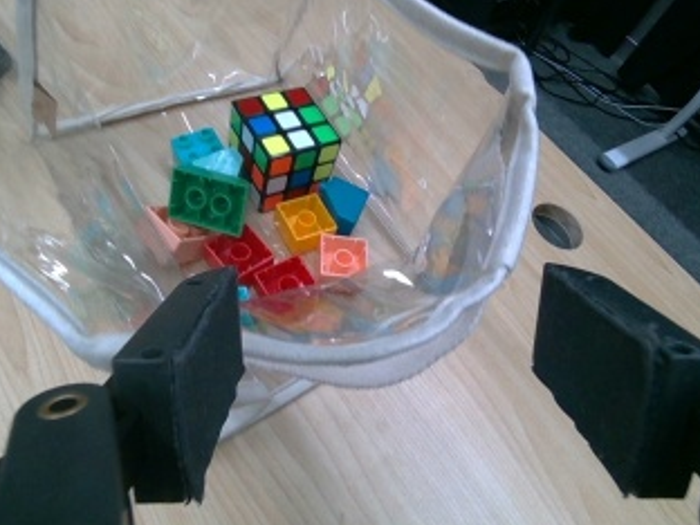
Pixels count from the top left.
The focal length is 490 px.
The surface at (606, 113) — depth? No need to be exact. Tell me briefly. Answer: Looks like 185 cm.
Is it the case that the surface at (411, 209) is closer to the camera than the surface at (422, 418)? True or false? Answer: False.
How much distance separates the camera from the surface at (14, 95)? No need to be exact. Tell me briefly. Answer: It's roughly 35 cm from the lens.
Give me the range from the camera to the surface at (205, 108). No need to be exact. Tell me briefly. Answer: About 39 cm.
